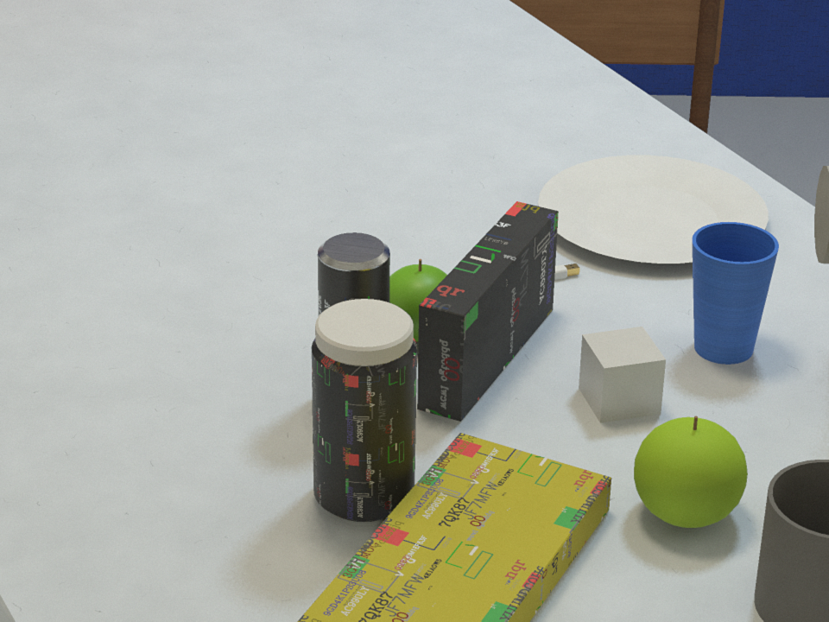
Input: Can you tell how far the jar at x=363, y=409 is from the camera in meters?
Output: 1.35 m
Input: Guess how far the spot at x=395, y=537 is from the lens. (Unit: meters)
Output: 1.34 m
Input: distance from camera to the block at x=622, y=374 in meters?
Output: 1.49 m
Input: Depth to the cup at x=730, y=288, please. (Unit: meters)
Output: 1.54 m
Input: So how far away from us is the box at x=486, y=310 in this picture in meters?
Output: 1.50 m
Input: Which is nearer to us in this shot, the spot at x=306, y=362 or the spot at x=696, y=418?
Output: the spot at x=696, y=418
